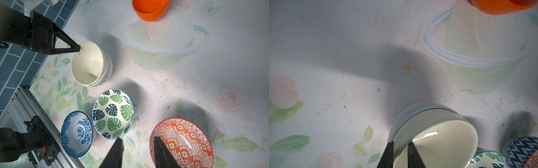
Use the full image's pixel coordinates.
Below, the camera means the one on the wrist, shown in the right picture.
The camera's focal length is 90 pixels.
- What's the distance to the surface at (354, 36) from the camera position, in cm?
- 13.9 cm
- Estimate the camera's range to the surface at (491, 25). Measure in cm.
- 17.7 cm
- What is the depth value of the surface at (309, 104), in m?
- 0.147 m
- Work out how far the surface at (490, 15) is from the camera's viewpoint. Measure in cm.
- 17.2 cm
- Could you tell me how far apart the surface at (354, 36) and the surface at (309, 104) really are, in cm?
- 12.2 cm
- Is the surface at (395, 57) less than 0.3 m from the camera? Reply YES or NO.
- YES
